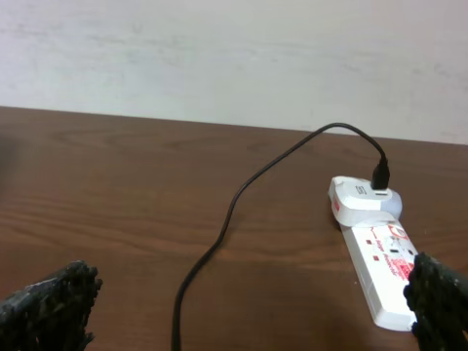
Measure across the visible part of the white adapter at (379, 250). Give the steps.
Actual size ~ 6.3 cm
Edge pixels: (352, 261), (409, 240)
Apparent size = sqrt((409 - 352)**2 + (261 - 240)**2) = 61 px
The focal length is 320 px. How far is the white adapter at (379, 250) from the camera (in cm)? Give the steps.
Depth = focal length * actual size / apparent size = 320 * 6.3 / 61 = 33.0 cm
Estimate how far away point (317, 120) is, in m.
0.61
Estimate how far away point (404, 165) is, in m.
0.53
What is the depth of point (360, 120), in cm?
60.4
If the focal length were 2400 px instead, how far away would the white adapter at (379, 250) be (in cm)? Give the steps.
Depth = focal length * actual size / apparent size = 2400 * 6.3 / 61 = 247.9 cm
